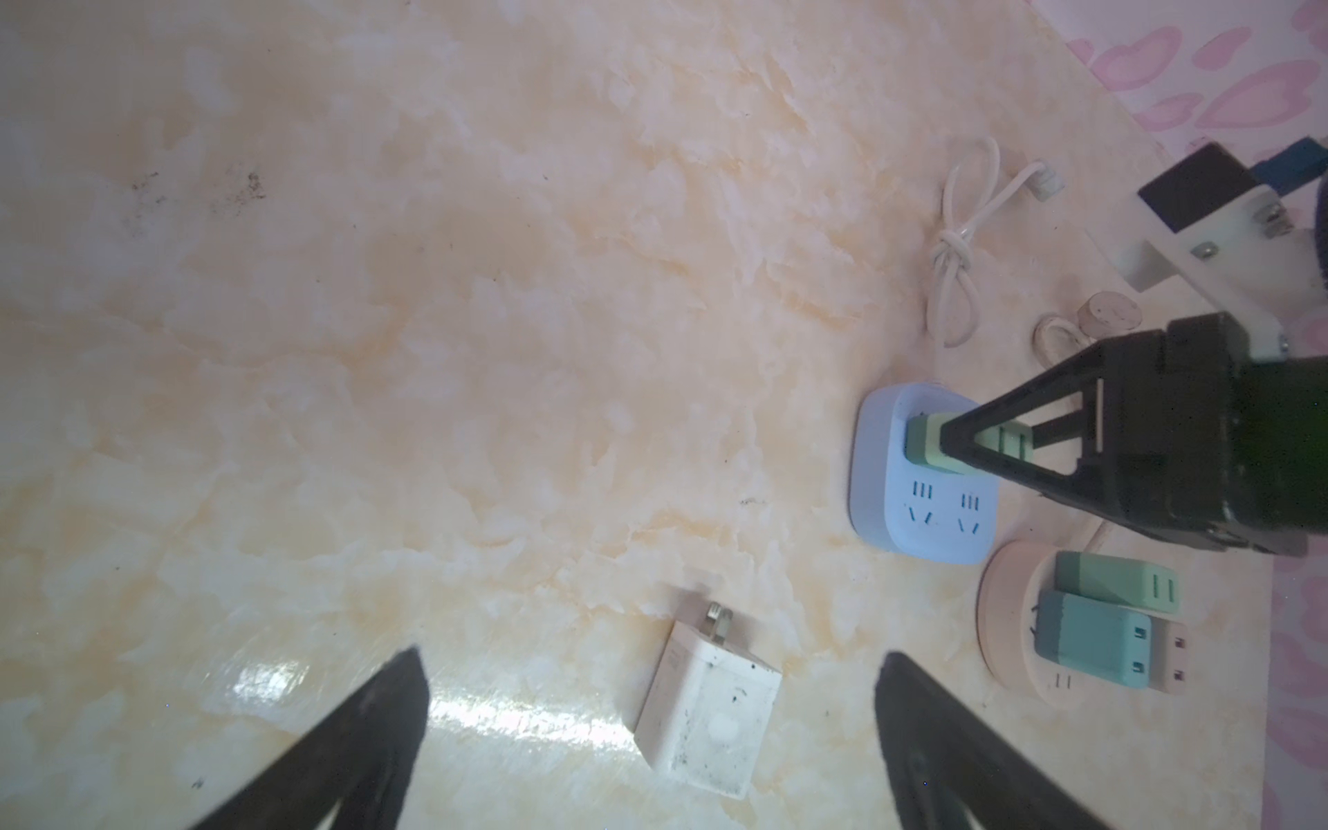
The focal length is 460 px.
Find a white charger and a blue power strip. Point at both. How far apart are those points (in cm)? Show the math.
White charger: pixel (709, 711), depth ≈ 21.3 cm
Blue power strip: pixel (927, 525), depth ≈ 27.4 cm
Gap in the image plane ≈ 15.2 cm
Depth gap = 27.4 − 21.3 = 6.1 cm
Total distance = √(gap in the image plane² + depth gap²) = √(15.2² + 6.1²) = 16.4 cm
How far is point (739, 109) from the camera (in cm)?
28.3
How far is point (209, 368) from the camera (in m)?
0.180
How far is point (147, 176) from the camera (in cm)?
17.7
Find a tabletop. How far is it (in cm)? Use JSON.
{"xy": [432, 359], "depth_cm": 21.0}
